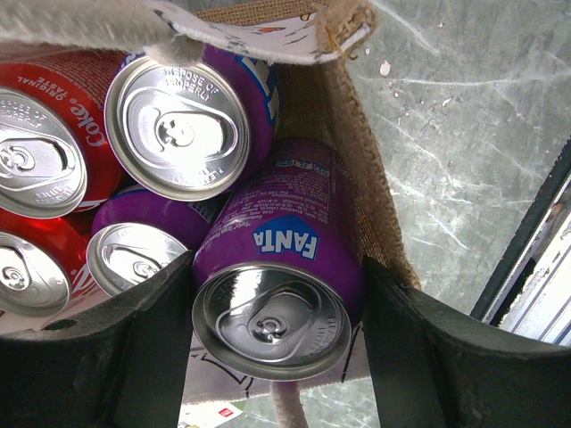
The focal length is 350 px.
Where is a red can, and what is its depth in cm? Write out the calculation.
Position in the image: (60, 168)
Endpoints: (62, 54), (62, 215)
Apparent span = 215 − 54 = 161 px
True span ≈ 6.6 cm
Distance = focal length × true span / apparent span = 350 × 6.6 / 161 = 14.3 cm
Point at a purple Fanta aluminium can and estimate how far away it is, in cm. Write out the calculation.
Position in the image: (278, 303)
Endpoints: (195, 259), (359, 259)
Apparent span = 359 − 195 = 164 px
True span ≈ 5.6 cm
Distance = focal length × true span / apparent span = 350 × 5.6 / 164 = 12.0 cm
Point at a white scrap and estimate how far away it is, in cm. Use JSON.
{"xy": [385, 67], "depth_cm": 21.7}
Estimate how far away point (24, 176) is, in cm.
13.7
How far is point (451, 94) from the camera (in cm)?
22.4
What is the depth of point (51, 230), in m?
0.159
